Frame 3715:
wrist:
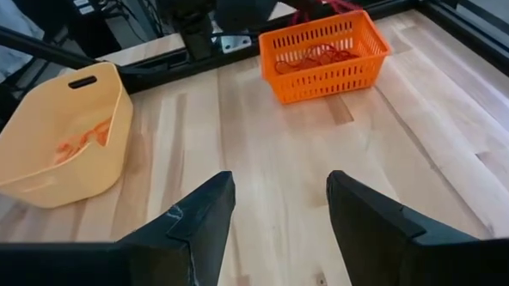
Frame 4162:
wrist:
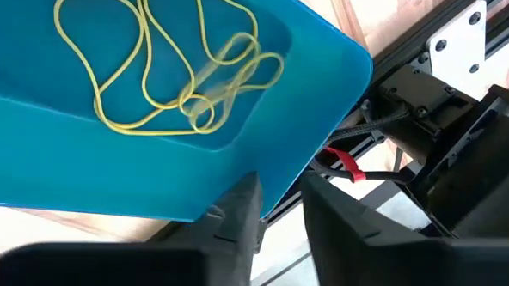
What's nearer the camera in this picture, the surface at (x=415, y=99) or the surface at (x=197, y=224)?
That's the surface at (x=197, y=224).

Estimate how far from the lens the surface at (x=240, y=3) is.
Approximately 6.4 inches.

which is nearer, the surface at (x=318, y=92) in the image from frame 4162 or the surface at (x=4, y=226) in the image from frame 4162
The surface at (x=318, y=92) in the image from frame 4162 is nearer the lens.

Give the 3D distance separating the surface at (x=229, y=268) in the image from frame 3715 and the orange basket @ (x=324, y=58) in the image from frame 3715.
My estimate is 12.6 inches.

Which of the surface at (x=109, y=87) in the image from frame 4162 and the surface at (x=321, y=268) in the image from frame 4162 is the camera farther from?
The surface at (x=109, y=87) in the image from frame 4162 is farther.

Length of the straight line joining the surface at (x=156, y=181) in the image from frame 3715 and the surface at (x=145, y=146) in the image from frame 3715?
2.8 inches or so.

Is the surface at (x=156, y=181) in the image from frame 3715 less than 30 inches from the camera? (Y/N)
Y

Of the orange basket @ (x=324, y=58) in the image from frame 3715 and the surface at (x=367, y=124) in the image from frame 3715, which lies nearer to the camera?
The surface at (x=367, y=124) in the image from frame 3715 is the nearer one.

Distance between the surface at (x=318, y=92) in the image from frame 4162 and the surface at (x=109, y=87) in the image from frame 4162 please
They're about 5.0 inches apart.

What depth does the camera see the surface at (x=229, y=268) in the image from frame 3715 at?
The depth is 10.2 inches.

